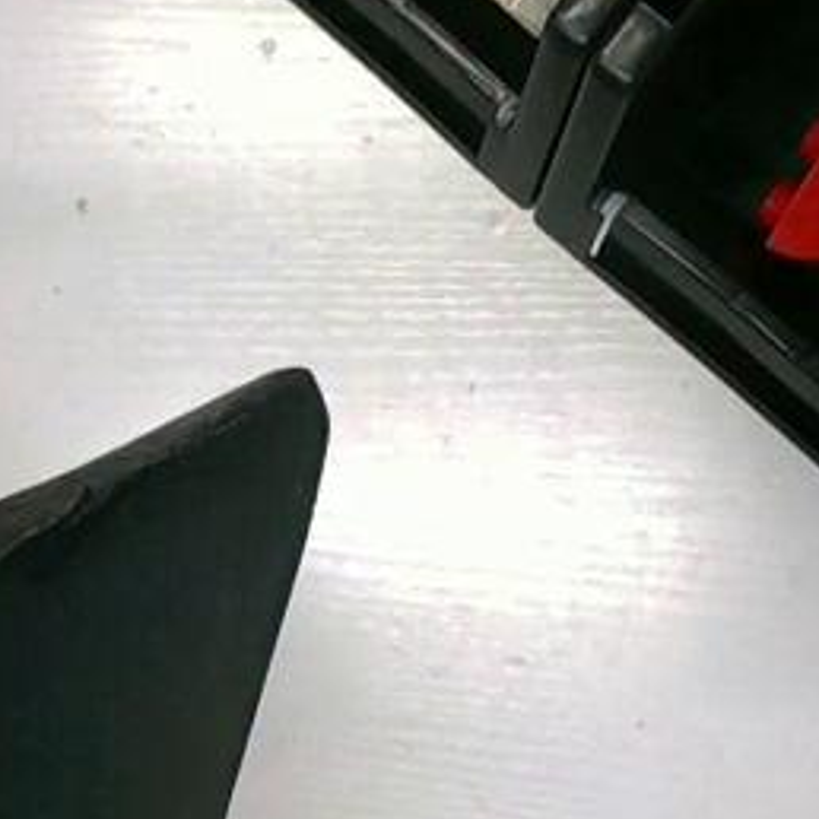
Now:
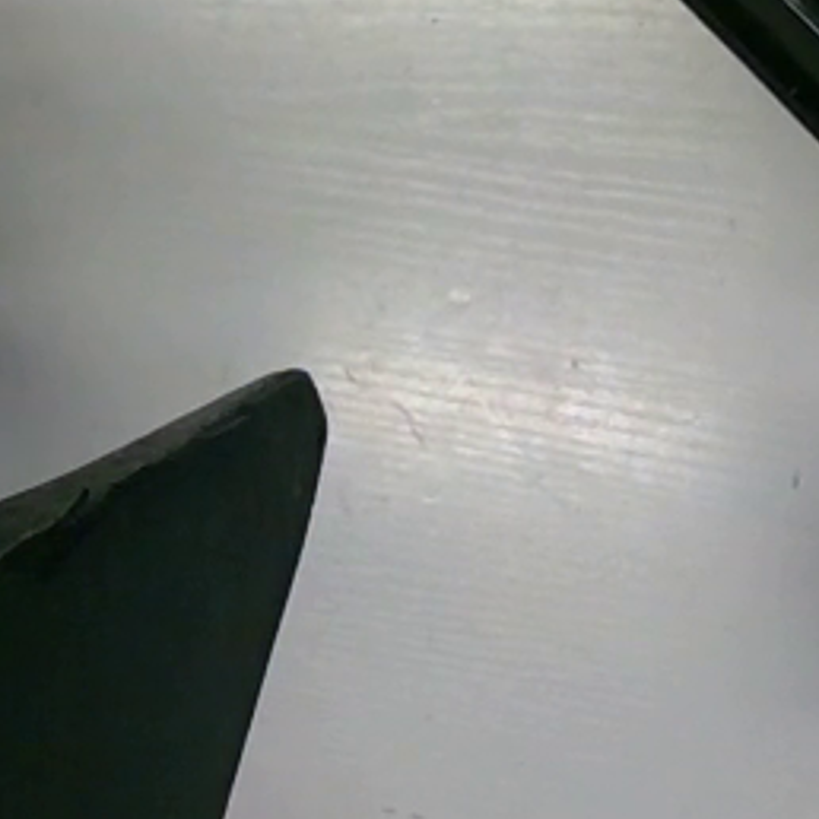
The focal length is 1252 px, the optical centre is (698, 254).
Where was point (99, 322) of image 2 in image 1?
hidden
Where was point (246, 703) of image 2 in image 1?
on the gripper
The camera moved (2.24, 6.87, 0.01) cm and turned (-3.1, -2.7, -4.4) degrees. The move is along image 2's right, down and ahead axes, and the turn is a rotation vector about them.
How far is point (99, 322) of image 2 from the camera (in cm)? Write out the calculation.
Match in image 1: hidden, so can't triangulate
Estimated depth ≈ 32.8 cm
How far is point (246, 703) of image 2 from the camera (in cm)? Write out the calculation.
Match in image 1: it moves with the camera, so can't triangulate
Estimated depth ≈ 12.8 cm
